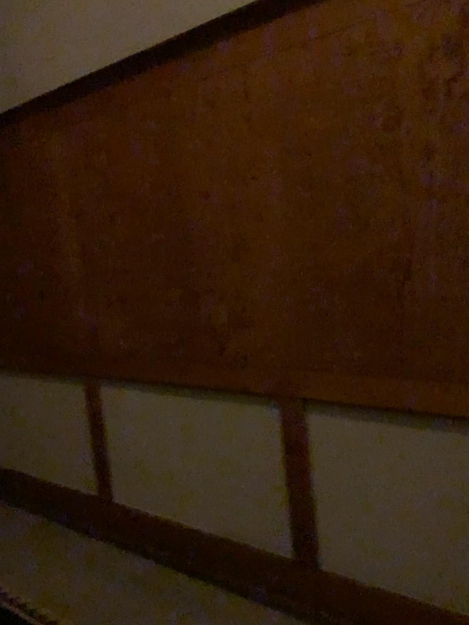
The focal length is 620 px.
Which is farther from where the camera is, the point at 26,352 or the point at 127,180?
the point at 26,352

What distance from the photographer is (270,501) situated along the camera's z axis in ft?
8.02

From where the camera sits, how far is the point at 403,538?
2066 mm

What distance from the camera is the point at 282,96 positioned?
211 centimetres

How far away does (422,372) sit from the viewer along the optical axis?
191 cm

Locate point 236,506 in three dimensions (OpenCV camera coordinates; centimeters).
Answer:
(1, 82, 258)

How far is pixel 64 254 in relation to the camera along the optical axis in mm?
3100

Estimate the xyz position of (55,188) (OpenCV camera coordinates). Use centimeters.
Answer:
(-89, -62, 307)

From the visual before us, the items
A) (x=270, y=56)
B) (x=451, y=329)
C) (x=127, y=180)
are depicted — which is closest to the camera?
(x=451, y=329)

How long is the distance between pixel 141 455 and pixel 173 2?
1990 millimetres

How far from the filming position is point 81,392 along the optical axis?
322cm

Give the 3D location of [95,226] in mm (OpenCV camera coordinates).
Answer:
(-650, -406, 2893)

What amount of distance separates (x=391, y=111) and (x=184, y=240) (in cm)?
100

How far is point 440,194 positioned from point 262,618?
1710mm

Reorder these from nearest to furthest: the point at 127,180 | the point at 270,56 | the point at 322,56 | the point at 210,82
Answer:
the point at 322,56 → the point at 270,56 → the point at 210,82 → the point at 127,180

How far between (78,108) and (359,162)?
153 cm

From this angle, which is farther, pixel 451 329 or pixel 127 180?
pixel 127 180

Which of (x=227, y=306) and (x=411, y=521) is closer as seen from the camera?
(x=411, y=521)

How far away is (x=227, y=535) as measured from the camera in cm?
263

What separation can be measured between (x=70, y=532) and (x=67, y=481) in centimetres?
28

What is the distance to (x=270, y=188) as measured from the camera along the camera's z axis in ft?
7.21

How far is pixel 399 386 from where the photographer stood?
77.5 inches

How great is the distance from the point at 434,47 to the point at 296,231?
708 millimetres
